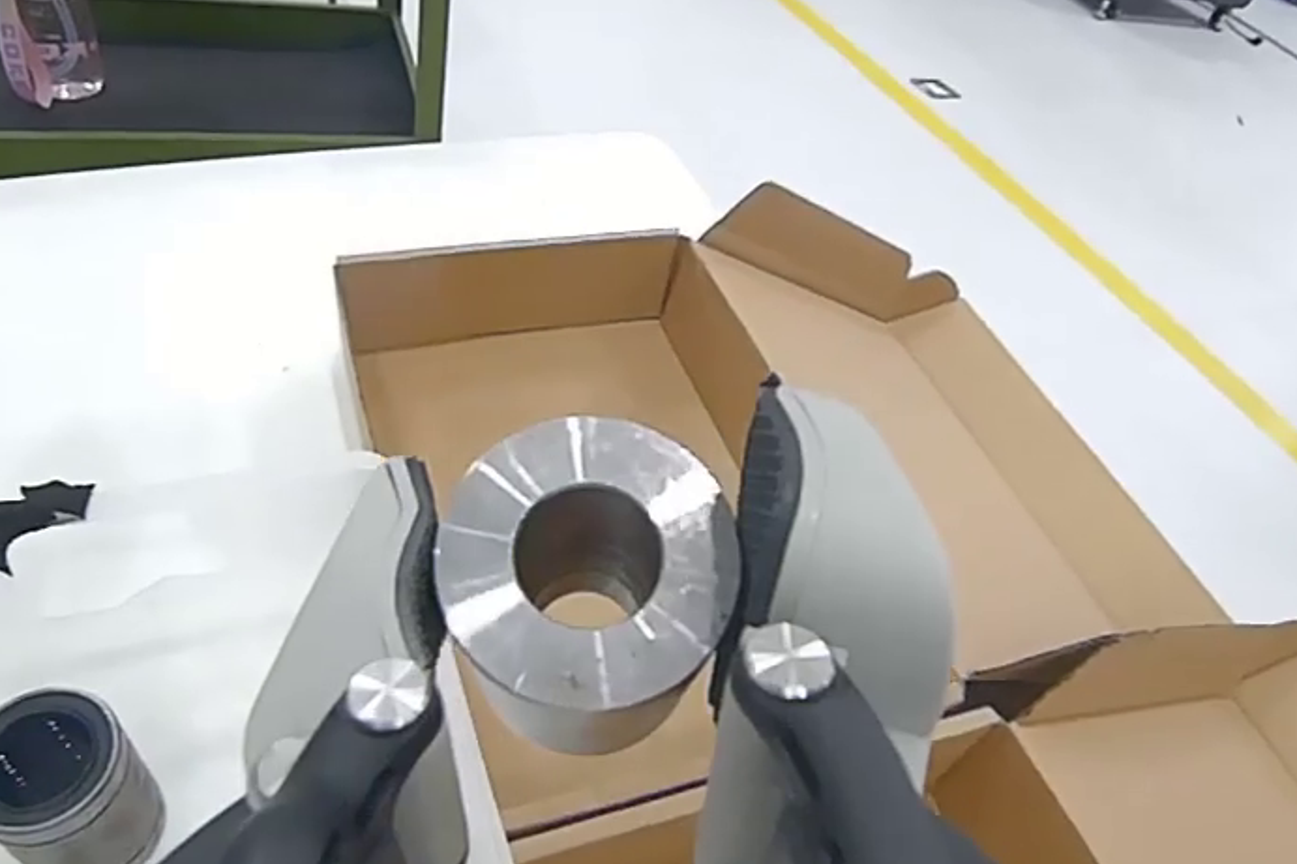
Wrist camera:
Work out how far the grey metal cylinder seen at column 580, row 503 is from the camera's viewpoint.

From the lens, the grey metal cylinder seen at column 580, row 503 is about 0.120 meters away.

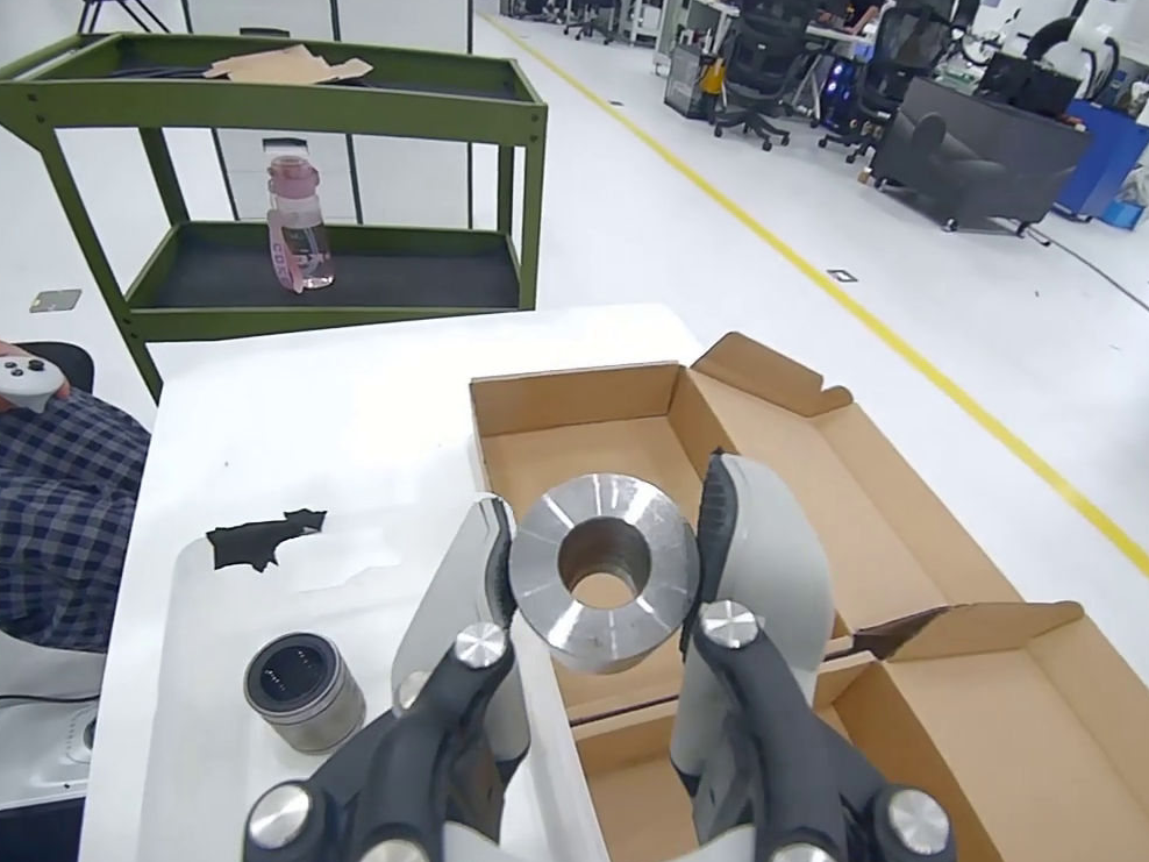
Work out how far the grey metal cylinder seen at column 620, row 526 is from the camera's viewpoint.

From the lens, the grey metal cylinder seen at column 620, row 526 is about 0.118 meters away.

